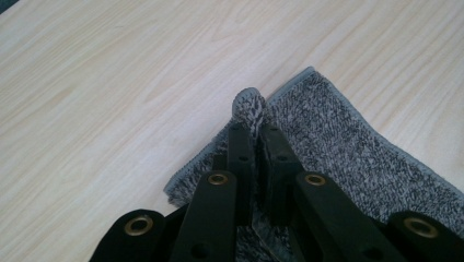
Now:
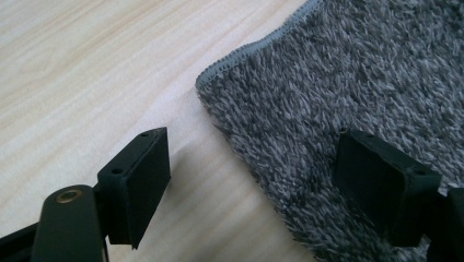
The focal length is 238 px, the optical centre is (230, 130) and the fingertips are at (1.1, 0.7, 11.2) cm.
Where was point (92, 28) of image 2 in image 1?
[107, 143]
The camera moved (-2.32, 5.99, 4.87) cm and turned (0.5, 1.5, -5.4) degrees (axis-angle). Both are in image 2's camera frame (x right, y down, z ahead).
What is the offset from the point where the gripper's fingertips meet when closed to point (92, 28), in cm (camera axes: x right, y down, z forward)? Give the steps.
In image 1: (107, 143)
Lens distortion: small
With the camera's turn undone = (107, 143) rotated by (-0.5, -1.5, 5.4) degrees = (98, 133)
Parallax in y = 133 - 28 = 105 px
Pixels from centre = 133 - 130 = 3 px
Depth = (focal length * move down - pixels from centre * move ahead) / parallax = (238 * 5.99 - 3 * 4.87) / 105 = (1425.62 - 14.61) / 105 = 1411.01 / 105 = 13.4 cm
Right of the camera ≈ -7.9 cm
Down from the camera ≈ -5.9 cm
Offset = (right, down, depth) - fingertips = (-7.9, -5.9, 13.4) - (1.1, 0.7, 11.2) = (-9.0, -6.6, 2.2) cm
Between the fingers? no
